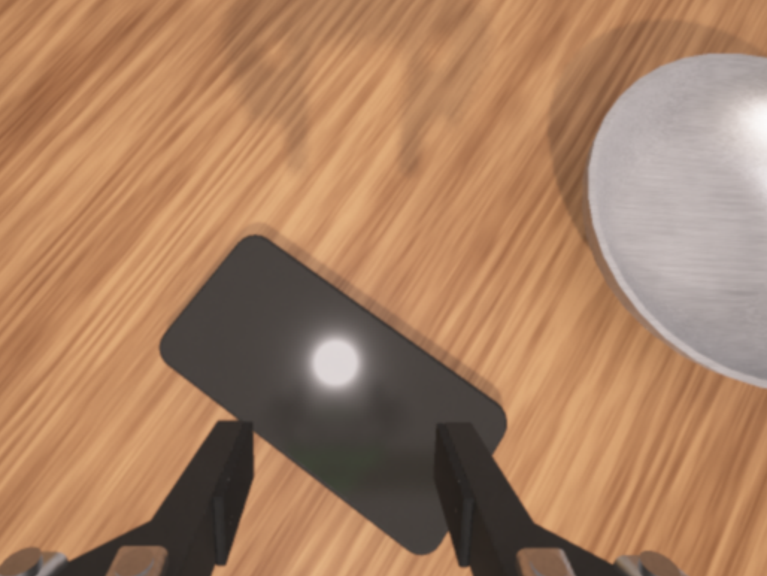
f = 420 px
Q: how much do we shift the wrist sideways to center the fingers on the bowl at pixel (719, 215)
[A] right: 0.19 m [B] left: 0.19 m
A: [A] right: 0.19 m
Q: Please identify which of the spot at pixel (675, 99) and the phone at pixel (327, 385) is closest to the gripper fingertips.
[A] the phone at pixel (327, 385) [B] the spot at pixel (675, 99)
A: [A] the phone at pixel (327, 385)
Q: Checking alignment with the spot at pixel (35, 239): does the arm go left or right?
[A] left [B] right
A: [A] left
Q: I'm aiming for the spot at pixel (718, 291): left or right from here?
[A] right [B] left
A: [A] right
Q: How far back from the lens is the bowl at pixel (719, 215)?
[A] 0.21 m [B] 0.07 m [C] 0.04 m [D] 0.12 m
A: [A] 0.21 m
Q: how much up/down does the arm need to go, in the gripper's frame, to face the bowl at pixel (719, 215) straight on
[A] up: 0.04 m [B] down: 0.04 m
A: [A] up: 0.04 m
